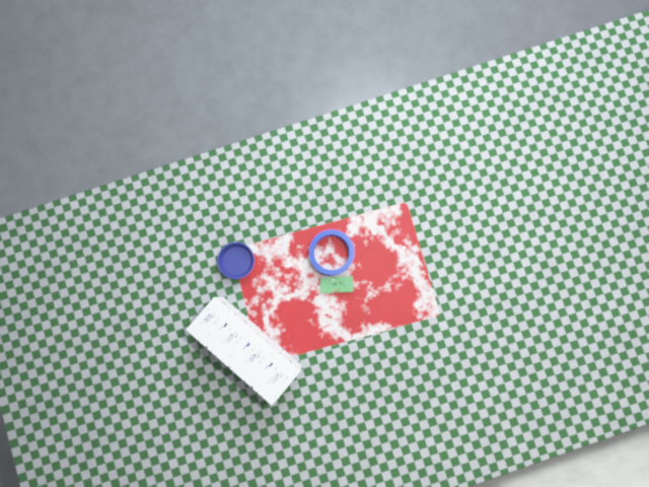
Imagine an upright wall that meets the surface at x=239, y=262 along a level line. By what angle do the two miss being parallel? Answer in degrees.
approx. 90 degrees
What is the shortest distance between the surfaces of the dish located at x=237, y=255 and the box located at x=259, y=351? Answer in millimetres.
approx. 44 mm
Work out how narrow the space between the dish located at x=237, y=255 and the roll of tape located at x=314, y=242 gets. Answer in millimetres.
approx. 118 mm
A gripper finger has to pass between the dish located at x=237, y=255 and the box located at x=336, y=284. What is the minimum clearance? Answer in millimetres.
approx. 144 mm
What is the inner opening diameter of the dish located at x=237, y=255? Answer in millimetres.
approx. 73 mm
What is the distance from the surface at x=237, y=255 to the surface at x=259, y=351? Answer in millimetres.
approx. 223 mm
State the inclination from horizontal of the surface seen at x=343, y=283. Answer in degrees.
approx. 0 degrees
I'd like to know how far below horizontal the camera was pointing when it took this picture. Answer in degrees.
approx. 84 degrees
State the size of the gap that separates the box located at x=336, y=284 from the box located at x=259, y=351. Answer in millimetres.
approx. 142 mm
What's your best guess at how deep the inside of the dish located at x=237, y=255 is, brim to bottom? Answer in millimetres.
approx. 15 mm
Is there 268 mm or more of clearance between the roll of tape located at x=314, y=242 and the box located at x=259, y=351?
no
